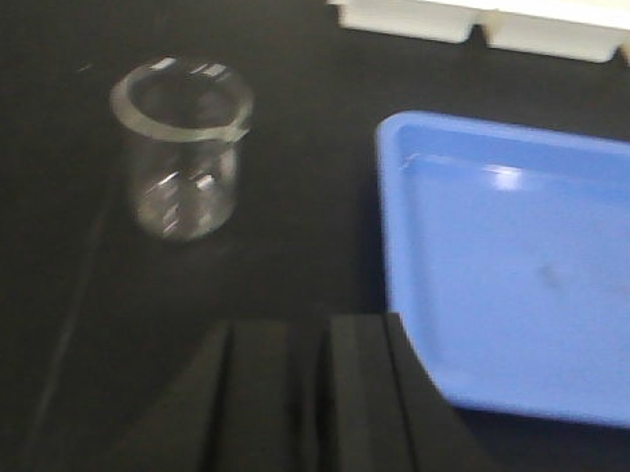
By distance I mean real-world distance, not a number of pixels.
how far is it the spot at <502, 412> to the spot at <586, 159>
24.8 cm.

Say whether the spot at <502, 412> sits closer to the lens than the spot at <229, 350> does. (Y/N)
N.

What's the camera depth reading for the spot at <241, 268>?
43.3 cm.

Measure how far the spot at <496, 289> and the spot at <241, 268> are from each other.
17.3 cm.

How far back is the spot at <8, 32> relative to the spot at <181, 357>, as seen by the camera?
18.7 cm.

